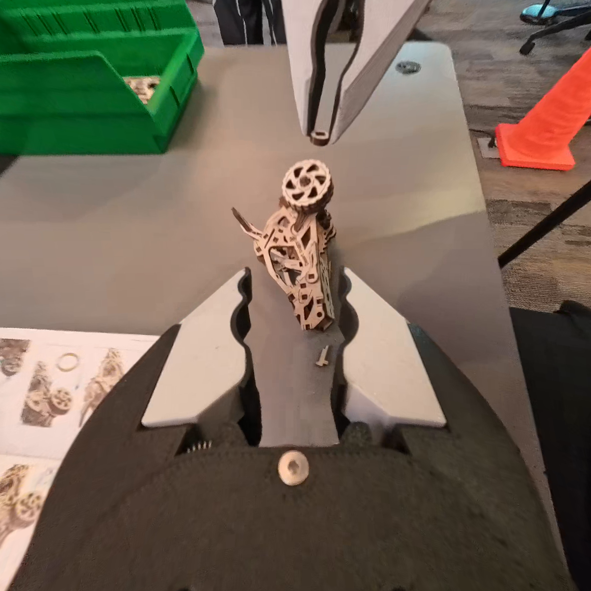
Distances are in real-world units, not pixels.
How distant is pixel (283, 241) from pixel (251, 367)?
120 mm

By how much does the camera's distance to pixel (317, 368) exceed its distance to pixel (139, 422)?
127 mm

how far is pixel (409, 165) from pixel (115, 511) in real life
335 mm

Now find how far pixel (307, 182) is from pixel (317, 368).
132 mm

